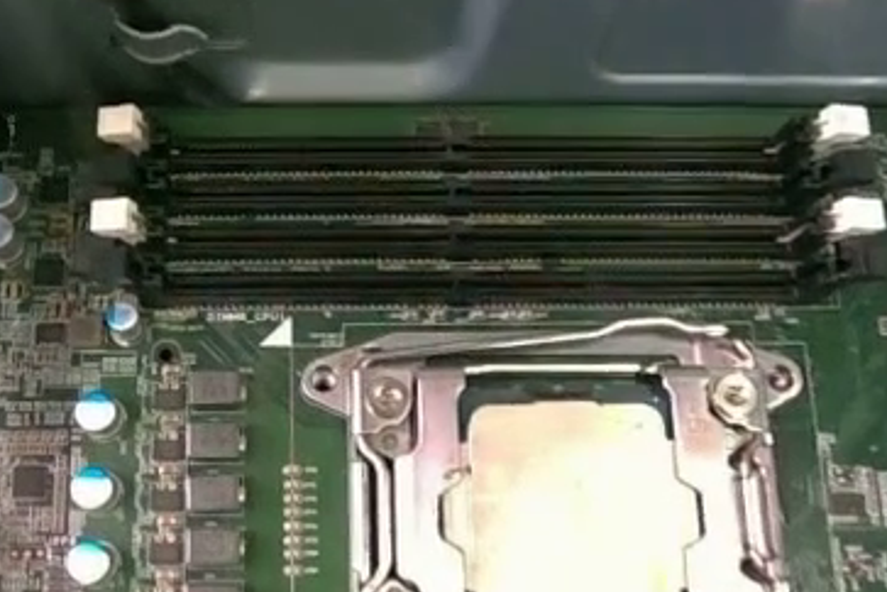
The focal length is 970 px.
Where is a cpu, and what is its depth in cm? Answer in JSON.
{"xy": [565, 514], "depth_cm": 18.5}
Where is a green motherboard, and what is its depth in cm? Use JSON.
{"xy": [560, 316], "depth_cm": 20.2}
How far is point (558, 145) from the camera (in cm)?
20.9
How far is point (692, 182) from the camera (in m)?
0.21
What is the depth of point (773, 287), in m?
0.20
